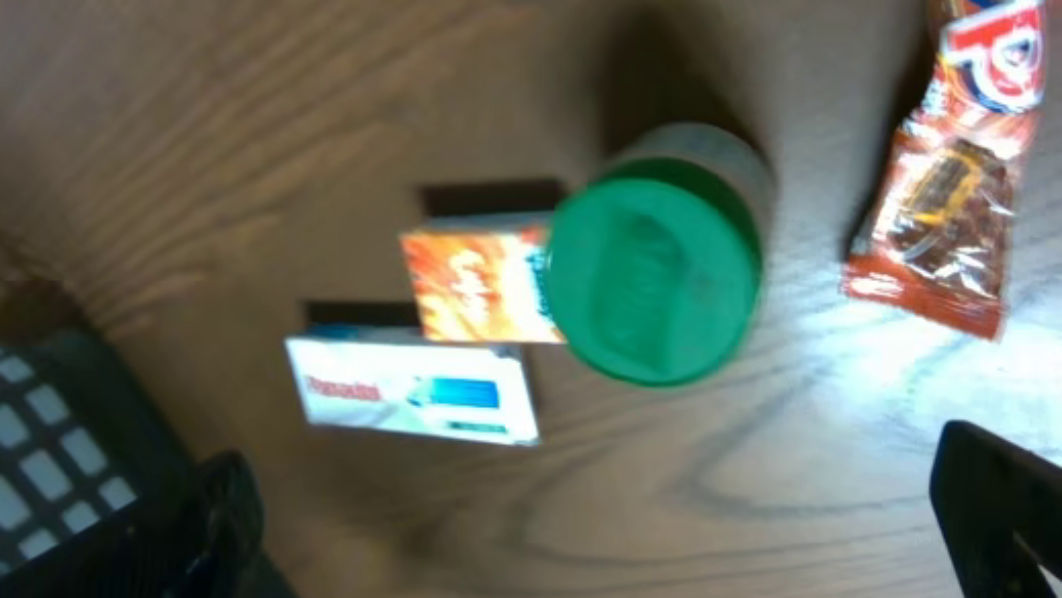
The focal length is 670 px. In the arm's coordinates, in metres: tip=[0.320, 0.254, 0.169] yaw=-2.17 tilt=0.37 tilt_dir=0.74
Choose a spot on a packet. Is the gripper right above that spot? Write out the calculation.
Packet: pixel (930, 248)
Going straight down, the gripper lands at: (709, 266)
Offset right in the picture ≈ 0.061 m
Offset up in the picture ≈ -0.008 m, ignoring height (the point only appears above the landing spot because of the viewpoint)
Picture right, in the arm's axes = (cos(yaw), sin(yaw)) = (cos(-2.17), sin(-2.17)) = (-0.564, -0.826)
Picture up, in the arm's axes = (-sin(yaw), cos(yaw)) = (0.826, -0.564)
Move = offset right × picture right + offset up × picture up = 0.061 × (-0.564, -0.826) + (-0.008) × (0.826, -0.564) = (-0.041, -0.046) m
New position = tip + move = (0.320, 0.254) + (-0.041, -0.046) = (0.279, 0.208) m
Distance to move = √((-0.041)² + (-0.046)²) = 0.062 m
Lined up (within 0.02 m)? 0.062 ≥ 0.02, so no
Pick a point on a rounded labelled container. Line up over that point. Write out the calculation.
Rounded labelled container: pixel (661, 232)
Going straight down, the gripper lands at: (709, 266)
Offset right in the picture ≈ -0.014 m
Offset up in the picture ≈ 0.008 m
Picture right, in the arm's axes = (cos(yaw), sin(yaw)) = (cos(-2.17), sin(-2.17)) = (-0.564, -0.826)
Picture up, in the arm's axes = (-sin(yaw), cos(yaw)) = (0.826, -0.564)
Move = offset right × picture right + offset up × picture up = -0.014 × (-0.564, -0.826) + 0.008 × (0.826, -0.564) = (0.015, 0.007) m
New position = tip + move = (0.320, 0.254) + (0.015, 0.007) = (0.335, 0.261) m
Distance to move = √(0.015² + 0.007²) = 0.017 m
Lined up to begin with (within 0.02 m)? 0.017 < 0.02, so yes
